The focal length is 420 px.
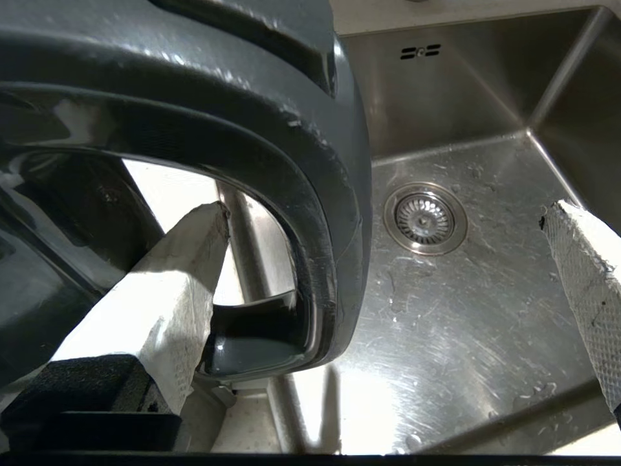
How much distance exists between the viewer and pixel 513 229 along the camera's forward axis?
1.803 ft

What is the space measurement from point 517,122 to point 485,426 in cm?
43.5

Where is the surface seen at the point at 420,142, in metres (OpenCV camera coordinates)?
(0.158, -0.130, 0.591)

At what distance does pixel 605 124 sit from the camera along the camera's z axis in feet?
1.666

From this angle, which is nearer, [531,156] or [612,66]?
[612,66]

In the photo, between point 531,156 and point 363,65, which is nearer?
point 363,65

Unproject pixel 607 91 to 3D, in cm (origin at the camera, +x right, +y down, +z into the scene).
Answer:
(37.5, -17.9, 49.7)

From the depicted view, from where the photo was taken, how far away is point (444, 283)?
509 mm

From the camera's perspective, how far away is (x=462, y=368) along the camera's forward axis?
0.457 meters

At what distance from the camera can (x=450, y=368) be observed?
0.457 metres

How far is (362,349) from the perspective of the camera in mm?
467

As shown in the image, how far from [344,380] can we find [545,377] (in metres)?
0.231

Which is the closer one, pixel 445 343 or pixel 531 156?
pixel 445 343

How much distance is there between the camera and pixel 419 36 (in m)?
0.444

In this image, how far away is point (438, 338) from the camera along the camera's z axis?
47.4cm

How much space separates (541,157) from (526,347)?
30.3 cm

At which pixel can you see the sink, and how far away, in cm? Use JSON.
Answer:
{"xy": [473, 311], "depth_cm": 49.1}

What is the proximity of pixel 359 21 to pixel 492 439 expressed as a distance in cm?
45.2
